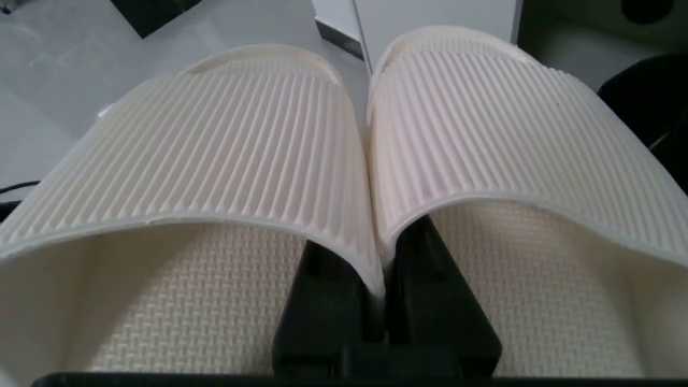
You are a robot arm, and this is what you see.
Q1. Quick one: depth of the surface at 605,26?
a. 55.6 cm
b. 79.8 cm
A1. a

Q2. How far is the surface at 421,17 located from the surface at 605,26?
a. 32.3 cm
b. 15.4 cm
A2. a

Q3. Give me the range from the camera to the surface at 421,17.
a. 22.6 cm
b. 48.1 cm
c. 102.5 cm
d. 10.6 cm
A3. b

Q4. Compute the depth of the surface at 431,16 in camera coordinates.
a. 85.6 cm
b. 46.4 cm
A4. b

